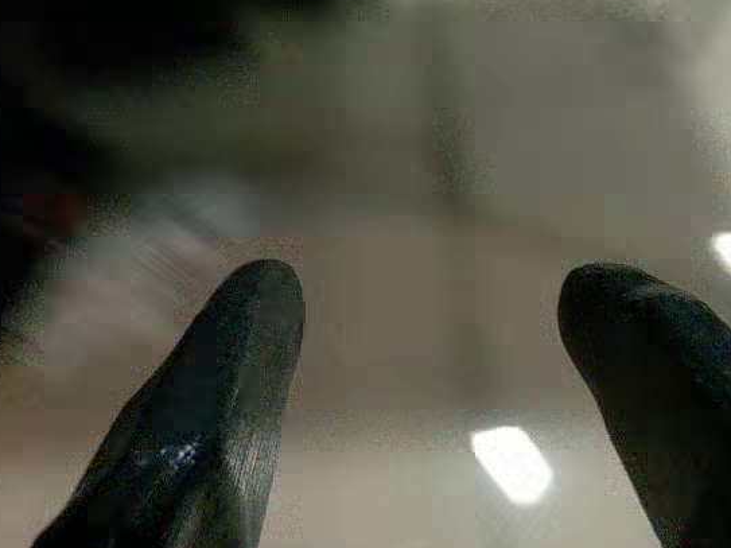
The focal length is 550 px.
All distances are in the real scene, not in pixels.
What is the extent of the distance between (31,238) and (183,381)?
884 mm

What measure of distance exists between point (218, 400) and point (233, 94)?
910 mm

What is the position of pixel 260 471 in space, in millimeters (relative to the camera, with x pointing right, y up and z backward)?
(-14, -26, -75)

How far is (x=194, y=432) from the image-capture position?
0.197ft

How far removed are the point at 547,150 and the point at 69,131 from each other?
759 mm

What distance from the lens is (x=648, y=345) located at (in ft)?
0.236

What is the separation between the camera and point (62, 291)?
32.25 inches

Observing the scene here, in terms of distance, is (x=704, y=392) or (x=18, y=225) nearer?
(x=704, y=392)

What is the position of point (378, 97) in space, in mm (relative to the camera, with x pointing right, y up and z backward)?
(23, 286, -868)

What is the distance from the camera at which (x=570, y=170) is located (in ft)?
2.617

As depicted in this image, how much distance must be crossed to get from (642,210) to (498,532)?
1.615 ft

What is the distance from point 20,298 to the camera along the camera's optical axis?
813mm

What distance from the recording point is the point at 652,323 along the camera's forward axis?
72 mm

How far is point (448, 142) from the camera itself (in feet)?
2.718

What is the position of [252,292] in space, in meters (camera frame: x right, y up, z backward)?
(-0.017, -0.003, -0.082)

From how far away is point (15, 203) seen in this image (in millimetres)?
808

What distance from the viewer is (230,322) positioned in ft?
0.243

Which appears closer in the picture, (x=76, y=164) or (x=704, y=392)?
(x=704, y=392)

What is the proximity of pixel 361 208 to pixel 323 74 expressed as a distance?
259 mm

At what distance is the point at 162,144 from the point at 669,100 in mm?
809
